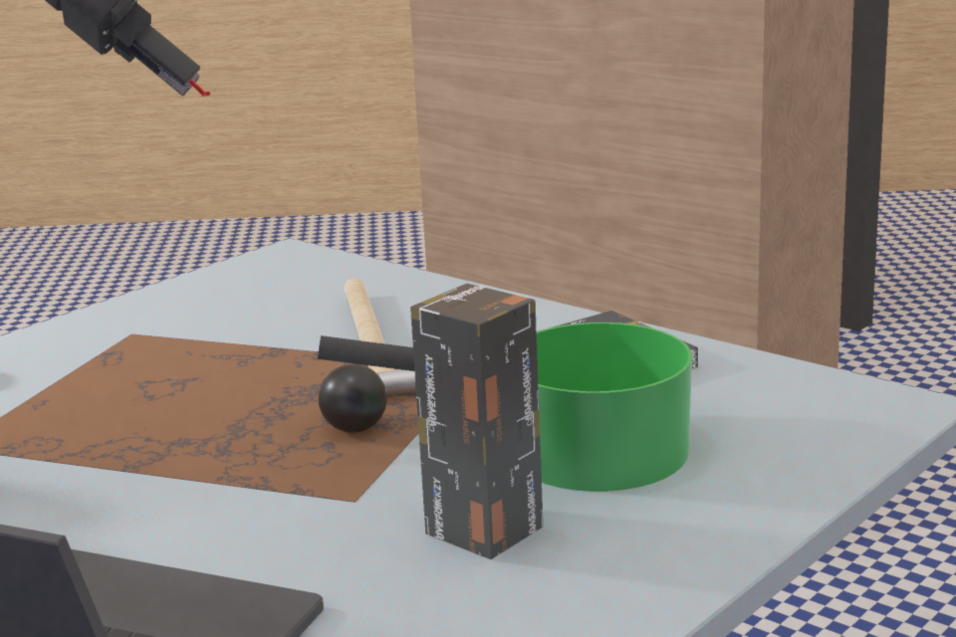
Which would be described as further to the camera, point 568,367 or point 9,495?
point 568,367

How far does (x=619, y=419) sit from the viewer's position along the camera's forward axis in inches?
48.60

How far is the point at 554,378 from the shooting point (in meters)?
1.389

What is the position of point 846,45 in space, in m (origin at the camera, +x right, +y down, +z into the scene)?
(0.641, -0.475, 2.506)

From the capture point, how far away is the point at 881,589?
8.348ft

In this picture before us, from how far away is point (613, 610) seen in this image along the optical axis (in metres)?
1.079

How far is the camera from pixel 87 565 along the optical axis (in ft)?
3.789

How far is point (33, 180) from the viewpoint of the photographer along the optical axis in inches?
194.49

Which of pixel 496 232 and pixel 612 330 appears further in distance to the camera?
pixel 496 232

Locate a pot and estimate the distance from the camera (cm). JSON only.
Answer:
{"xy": [591, 422], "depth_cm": 123.5}

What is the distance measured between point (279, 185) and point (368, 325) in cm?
341.2

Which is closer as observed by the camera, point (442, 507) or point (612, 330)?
point (442, 507)

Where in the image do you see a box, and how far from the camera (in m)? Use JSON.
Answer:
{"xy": [478, 417], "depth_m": 1.117}

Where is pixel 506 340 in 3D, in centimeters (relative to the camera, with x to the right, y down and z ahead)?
(2.2, 1.7, 111.5)

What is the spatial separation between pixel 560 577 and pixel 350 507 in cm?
22.0

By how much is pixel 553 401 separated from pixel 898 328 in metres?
2.675

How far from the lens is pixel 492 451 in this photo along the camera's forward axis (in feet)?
3.705

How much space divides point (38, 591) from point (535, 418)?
1.507ft

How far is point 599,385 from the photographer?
1400 mm
